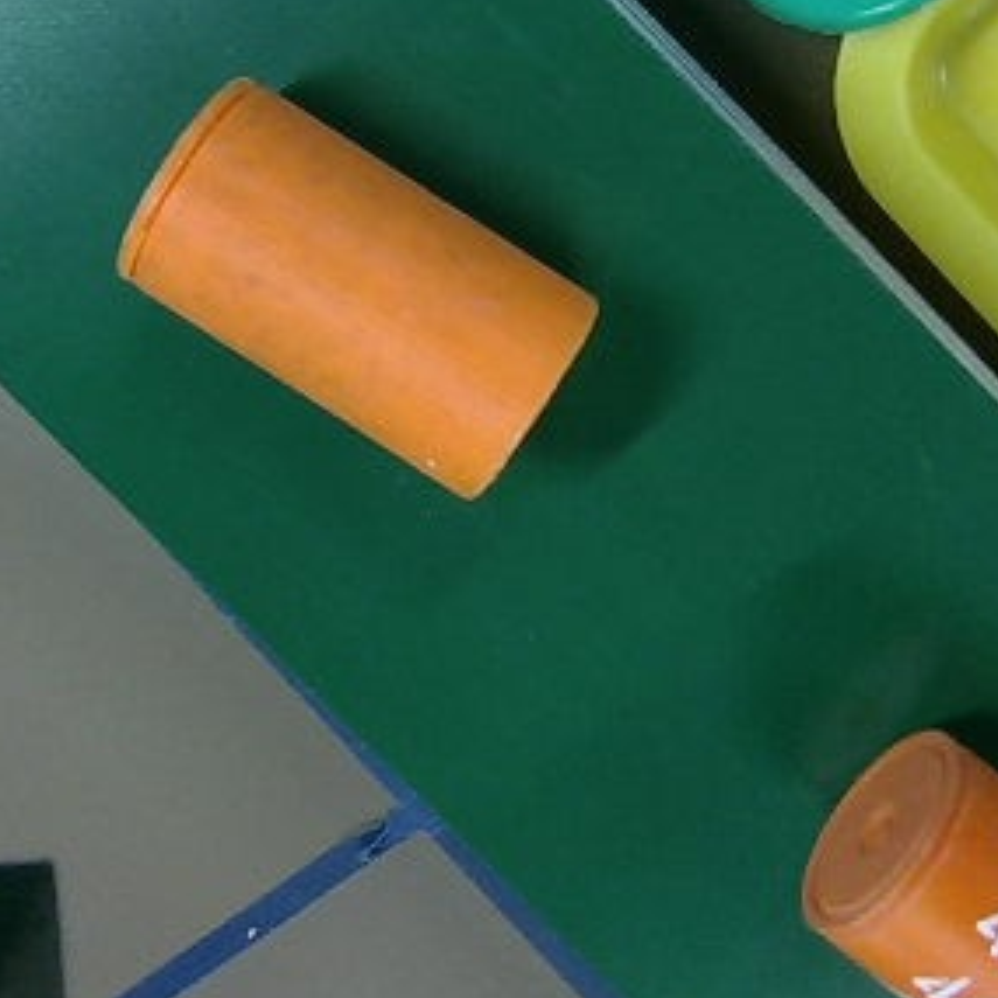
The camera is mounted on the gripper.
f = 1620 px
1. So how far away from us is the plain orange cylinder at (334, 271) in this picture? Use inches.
11.6in or so.
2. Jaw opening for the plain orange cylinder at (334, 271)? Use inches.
About 1.7in across.
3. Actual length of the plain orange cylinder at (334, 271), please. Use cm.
It comes to about 8.1cm.
